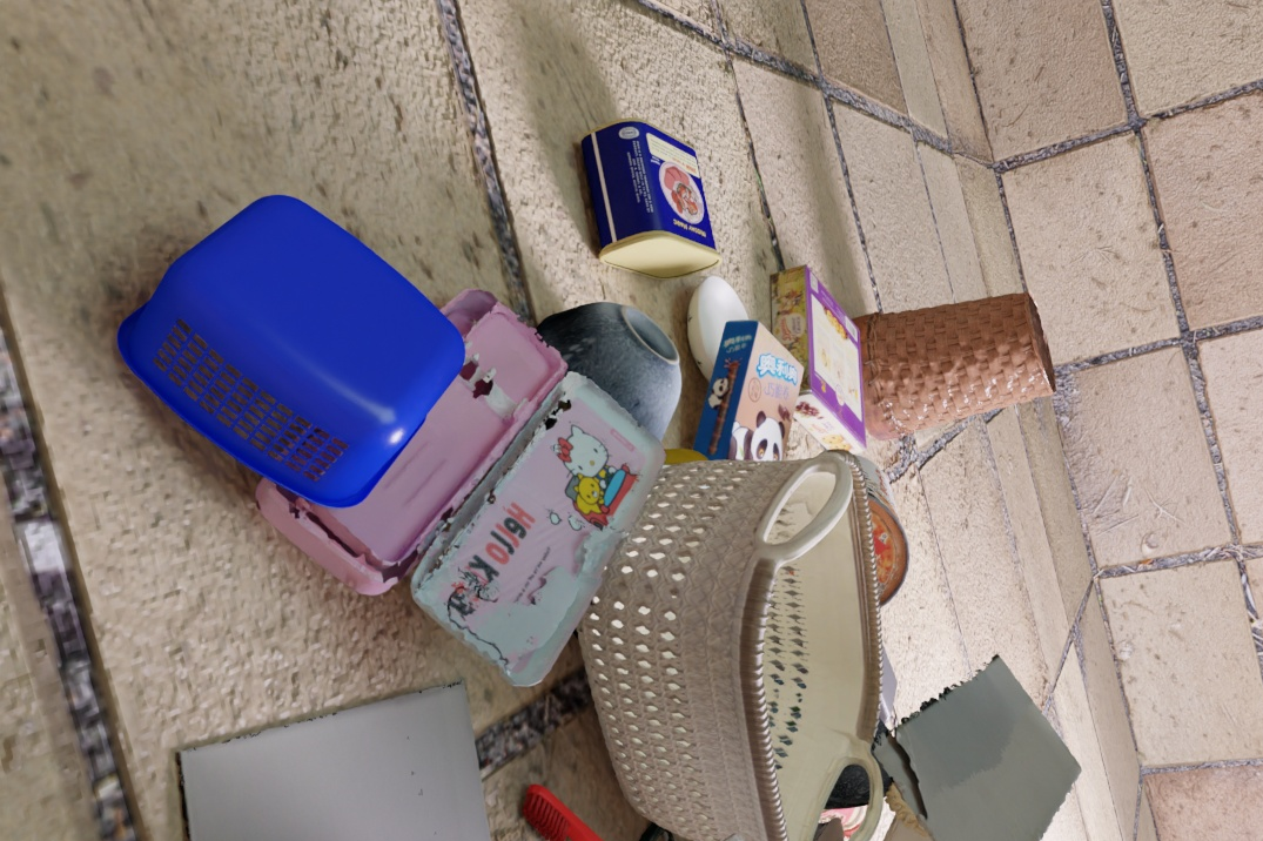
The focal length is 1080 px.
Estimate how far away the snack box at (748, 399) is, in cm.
84.8
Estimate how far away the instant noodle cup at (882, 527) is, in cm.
94.6
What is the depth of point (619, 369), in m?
0.648
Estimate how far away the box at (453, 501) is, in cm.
53.8
